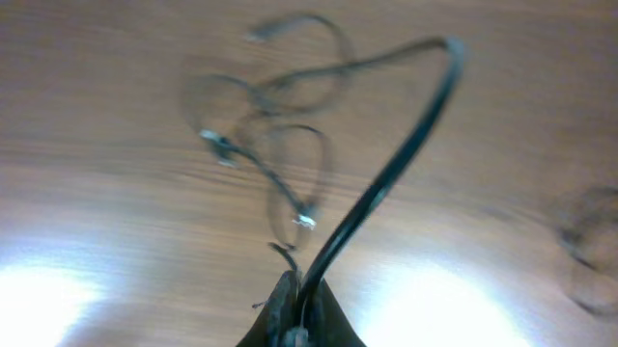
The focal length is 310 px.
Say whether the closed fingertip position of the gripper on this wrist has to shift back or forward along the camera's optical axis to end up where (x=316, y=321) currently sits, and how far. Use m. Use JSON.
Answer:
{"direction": "back", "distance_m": 0.030}

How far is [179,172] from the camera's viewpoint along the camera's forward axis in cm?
41.7

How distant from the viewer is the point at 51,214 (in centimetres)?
42.0

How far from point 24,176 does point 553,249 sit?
28.04 inches

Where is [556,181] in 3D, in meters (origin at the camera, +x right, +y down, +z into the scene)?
(0.328, 0.012, 0.406)

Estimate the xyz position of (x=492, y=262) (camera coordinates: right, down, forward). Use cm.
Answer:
(24.4, 11.8, 40.6)

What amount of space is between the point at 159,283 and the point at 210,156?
0.183m

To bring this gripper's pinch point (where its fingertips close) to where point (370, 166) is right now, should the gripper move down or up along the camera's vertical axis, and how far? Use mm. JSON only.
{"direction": "up", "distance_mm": 43}

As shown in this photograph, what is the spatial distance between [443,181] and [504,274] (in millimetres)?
144

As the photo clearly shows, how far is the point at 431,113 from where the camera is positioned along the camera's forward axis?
0.412 metres

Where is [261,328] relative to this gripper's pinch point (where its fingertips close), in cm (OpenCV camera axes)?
(-0.9, -0.5, -3.4)

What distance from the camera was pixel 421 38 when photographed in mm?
414

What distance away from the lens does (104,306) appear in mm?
416

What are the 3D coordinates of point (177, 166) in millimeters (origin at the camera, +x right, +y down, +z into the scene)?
(-172, -8, 418)

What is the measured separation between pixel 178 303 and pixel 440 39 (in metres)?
0.495

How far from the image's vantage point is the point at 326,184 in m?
0.413

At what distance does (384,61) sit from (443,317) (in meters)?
0.346

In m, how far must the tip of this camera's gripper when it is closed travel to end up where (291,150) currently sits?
0.327

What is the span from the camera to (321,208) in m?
0.412

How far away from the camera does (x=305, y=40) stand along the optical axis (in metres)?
0.417

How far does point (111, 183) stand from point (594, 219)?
0.639 meters

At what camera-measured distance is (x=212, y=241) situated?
41.5 cm
